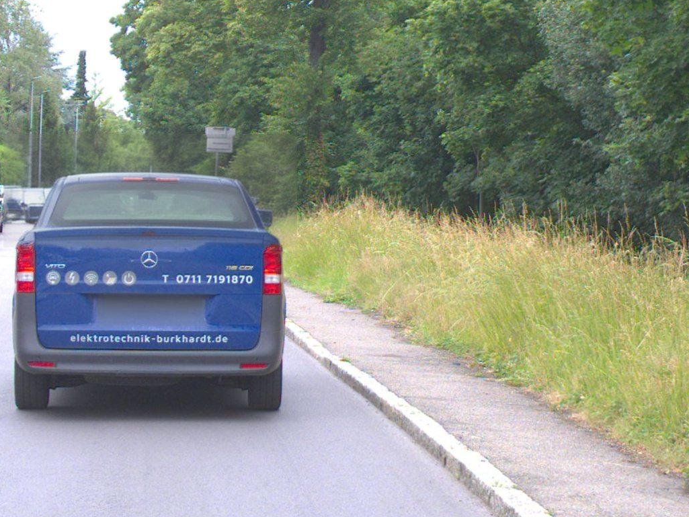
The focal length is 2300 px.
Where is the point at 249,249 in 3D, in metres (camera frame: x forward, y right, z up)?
(14.85, -0.61, 0.06)

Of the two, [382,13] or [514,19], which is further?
[382,13]

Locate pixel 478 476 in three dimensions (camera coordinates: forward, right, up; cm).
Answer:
(1268, 74, -119)

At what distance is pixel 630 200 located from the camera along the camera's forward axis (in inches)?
1912

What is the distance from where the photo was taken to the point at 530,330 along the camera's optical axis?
66.5 ft

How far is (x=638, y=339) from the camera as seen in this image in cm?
1572

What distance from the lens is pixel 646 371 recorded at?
15217 mm

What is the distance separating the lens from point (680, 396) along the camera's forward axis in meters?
13.8

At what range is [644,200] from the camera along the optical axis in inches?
1875

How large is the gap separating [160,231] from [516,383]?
592cm

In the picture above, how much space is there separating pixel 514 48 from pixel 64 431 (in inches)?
1408

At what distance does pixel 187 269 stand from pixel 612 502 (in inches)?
150

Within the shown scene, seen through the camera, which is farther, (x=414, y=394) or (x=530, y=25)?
(x=530, y=25)

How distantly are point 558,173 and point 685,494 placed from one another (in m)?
45.6

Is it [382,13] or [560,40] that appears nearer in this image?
[560,40]

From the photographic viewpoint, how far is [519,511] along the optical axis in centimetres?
1133

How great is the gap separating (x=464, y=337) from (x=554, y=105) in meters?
27.1

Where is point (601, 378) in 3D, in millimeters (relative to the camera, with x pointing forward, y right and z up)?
(16165, 1795, -831)

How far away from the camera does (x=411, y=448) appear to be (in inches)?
592

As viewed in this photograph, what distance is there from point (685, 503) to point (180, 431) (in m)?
4.90

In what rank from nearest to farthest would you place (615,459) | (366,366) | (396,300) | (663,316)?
(615,459), (663,316), (366,366), (396,300)

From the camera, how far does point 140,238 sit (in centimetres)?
1473

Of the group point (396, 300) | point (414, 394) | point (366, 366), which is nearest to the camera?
point (414, 394)
